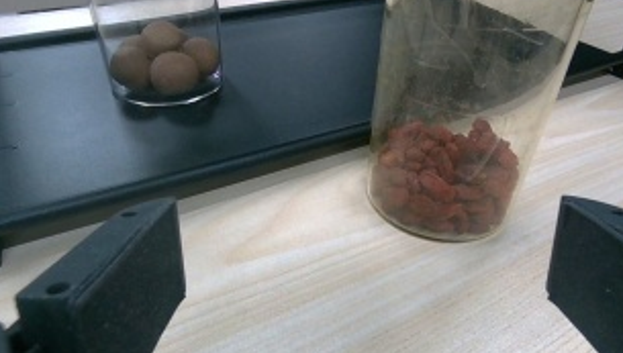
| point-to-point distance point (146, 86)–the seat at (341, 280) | Not in this picture |
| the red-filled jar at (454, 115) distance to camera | 14.8 cm |
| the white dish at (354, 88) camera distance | Not in frame |
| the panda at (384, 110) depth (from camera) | No panda visible |
